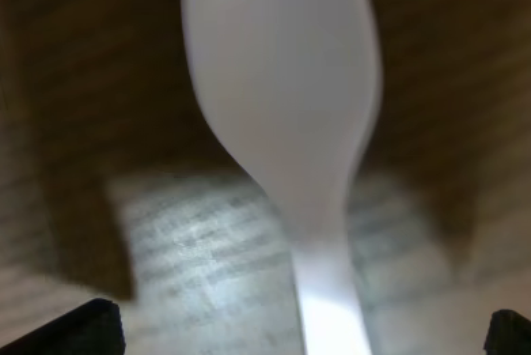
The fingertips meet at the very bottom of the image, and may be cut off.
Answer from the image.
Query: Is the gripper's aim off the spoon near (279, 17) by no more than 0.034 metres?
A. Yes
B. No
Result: B.
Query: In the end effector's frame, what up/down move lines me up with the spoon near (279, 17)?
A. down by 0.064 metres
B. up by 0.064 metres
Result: B.
